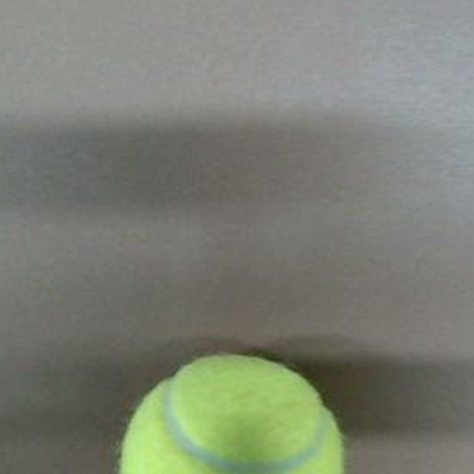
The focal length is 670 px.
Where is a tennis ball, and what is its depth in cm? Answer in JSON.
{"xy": [234, 443], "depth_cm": 18.8}
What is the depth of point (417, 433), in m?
0.241
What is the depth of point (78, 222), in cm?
23.1
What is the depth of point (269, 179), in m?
0.227
